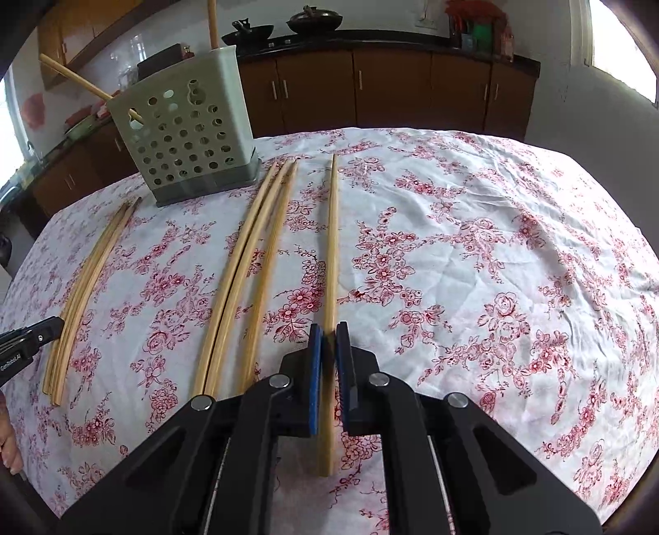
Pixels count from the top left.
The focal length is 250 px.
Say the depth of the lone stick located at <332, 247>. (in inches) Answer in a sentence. It's about 6.6 inches away.
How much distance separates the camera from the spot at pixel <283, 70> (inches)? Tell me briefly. About 38.1 inches from the camera.
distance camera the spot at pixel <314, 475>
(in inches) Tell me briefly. 3.4 inches, roughly.
